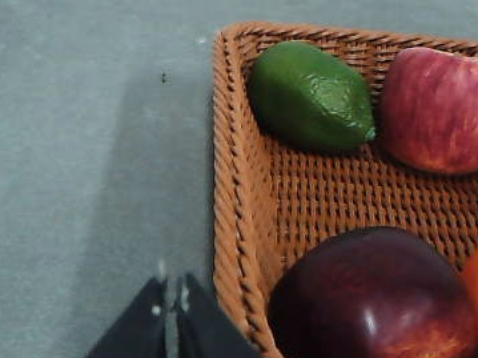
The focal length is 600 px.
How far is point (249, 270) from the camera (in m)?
0.206
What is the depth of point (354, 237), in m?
0.222
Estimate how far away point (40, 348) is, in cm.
25.2
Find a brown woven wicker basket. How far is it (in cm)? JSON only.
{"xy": [284, 198], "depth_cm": 33.2}
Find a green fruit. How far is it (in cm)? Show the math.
Location: (310, 101)
Opposite edges: (252, 68), (374, 133)
Apparent size = √((374 - 252)² + (133 - 68)²) = 138 px
True size ≈ 8.2 cm
Depth = focal length × true size / apparent size = 600 × 8.2 / 138 = 35.7 cm
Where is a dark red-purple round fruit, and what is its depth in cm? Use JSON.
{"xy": [372, 314], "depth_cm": 19.4}
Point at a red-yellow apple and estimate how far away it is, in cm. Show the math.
Location: (446, 108)
Opposite edges: (437, 172), (454, 54)
Apparent size = √((454 - 437)² + (172 - 54)²) = 119 px
True size ≈ 6.6 cm
Depth = focal length × true size / apparent size = 600 × 6.6 / 119 = 33.3 cm
